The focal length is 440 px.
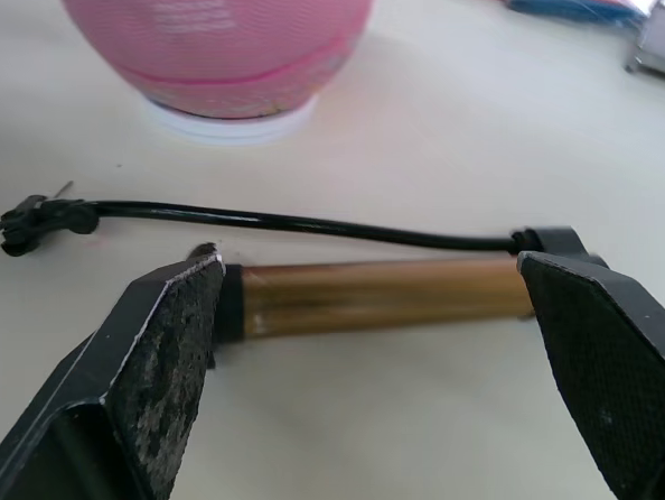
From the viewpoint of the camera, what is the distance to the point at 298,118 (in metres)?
0.302

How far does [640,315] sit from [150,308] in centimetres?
7.6

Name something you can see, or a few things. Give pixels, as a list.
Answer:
- needle [64, 191]
- low white ring [231, 123]

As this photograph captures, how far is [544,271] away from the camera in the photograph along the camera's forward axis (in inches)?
3.55

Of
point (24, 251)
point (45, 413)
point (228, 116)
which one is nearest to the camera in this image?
point (45, 413)

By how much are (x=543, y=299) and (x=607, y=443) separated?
29 millimetres

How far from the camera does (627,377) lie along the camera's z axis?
0.067 meters

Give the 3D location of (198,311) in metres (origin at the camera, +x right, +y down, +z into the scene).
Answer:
(-0.026, 0.012, 0.085)

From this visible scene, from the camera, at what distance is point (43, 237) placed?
20.2cm

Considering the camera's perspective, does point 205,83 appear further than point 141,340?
Yes

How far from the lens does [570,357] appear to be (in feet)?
0.267

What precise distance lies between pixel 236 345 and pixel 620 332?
5.53 inches

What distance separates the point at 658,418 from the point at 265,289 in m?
0.130

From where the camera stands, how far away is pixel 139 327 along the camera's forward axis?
0.209 feet

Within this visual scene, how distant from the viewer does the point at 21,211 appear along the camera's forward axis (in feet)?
0.630

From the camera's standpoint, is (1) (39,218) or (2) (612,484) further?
(1) (39,218)

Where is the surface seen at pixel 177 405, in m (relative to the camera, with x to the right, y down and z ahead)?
(-0.026, 0.026, 0.072)

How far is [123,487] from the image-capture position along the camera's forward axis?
6.1cm
